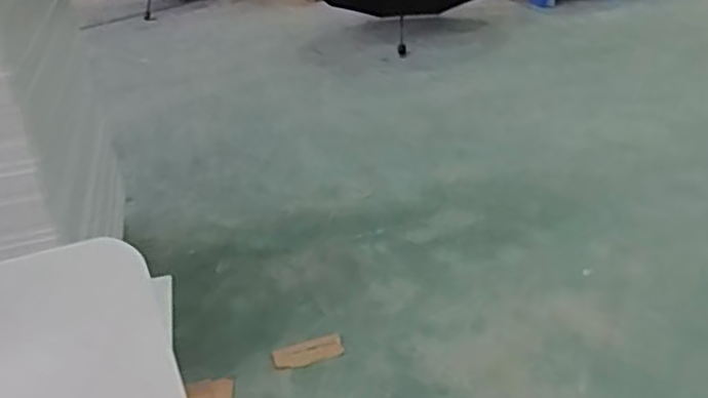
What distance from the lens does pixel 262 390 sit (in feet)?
4.77

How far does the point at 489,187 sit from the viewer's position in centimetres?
234.4

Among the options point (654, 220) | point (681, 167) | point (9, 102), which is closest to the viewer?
point (9, 102)

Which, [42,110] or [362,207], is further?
[362,207]

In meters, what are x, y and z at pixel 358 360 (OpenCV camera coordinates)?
(0.010, 0.366, 1.538)

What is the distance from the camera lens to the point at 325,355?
1558 millimetres

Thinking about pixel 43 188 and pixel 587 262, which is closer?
pixel 43 188

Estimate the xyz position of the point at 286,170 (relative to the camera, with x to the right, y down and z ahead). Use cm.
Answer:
(-25.5, -10.7, 257.0)

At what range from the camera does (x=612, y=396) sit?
4.522 ft

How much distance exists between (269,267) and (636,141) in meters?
1.64

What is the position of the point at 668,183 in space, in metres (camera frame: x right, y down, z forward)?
(1.061, -0.054, 2.289)

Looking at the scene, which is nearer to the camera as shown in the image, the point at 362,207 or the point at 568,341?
the point at 568,341

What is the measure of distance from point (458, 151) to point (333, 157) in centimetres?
49.0

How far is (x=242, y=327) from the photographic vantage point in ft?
5.43

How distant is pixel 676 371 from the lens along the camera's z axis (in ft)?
4.65

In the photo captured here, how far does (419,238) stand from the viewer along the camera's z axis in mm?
1982

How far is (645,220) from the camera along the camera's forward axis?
6.735 feet

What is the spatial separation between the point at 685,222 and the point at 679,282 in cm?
33.9

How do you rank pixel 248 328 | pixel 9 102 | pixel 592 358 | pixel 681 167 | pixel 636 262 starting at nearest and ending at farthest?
pixel 9 102, pixel 592 358, pixel 248 328, pixel 636 262, pixel 681 167

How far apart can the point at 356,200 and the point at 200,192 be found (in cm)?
60.4

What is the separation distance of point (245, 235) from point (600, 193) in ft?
3.83

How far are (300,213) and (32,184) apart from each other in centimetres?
119.5

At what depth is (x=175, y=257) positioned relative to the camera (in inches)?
77.49
